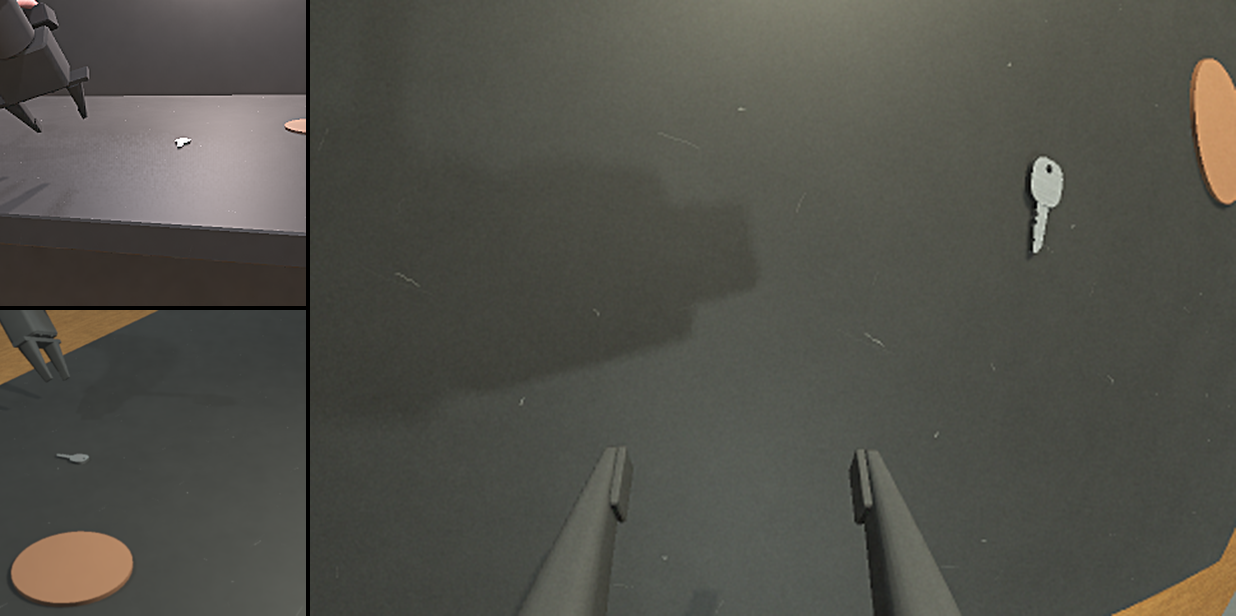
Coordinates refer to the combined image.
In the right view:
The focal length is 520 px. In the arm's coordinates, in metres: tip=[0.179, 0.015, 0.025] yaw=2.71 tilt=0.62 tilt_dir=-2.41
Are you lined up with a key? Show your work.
Key: pixel (1042, 195)
Going straight down, the gripper lands at: (701, 394)
Gap right in the picture ≈ 0.136 m
Gap up in the picture ≈ 0.073 m
Picture right, in the arm's axes = (cos(yaw), sin(yaw)) = (cos(2.71), sin(2.71)) = (-0.908, 0.418)
Picture up, in the arm's axes = (-sin(yaw), cos(yaw)) = (-0.418, -0.908)
Move = gap right · picture right + gap up · picture up = 0.136 · (-0.908, 0.418) + 0.073 · (-0.418, -0.908) = (-0.154, -0.009) m
Goal = tip + move = (0.179, 0.015) + (-0.154, -0.009) = (0.025, 0.006) m
Distance to move = √((-0.154)² + (-0.009)²) = 0.154 m
Lined up (within 0.02 m)? 0.154 ≥ 0.02, so no
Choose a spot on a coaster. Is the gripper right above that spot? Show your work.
Coaster: pixel (1216, 131)
Going straight down, the gripper lands at: (701, 394)
Gap right in the picture ≈ 0.320 m
Gap up in the picture ≈ 0.142 m
Picture right, in the arm's axes = (cos(yaw), sin(yaw)) = (cos(2.71), sin(2.71)) = (-0.908, 0.418)
Picture up, in the arm's axes = (-sin(yaw), cos(yaw)) = (-0.418, -0.908)
Move = gap right · picture right + gap up · picture up = 0.320 · (-0.908, 0.418) + 0.142 · (-0.418, -0.908) = (-0.350, 0.005) m
Goal = tip + move = (0.179, 0.015) + (-0.350, 0.005) = (-0.171, 0.020) m
Distance to move = √((-0.350)² + 0.005²) = 0.350 m
Lined up (within 0.02 m)? 0.350 ≥ 0.02, so no
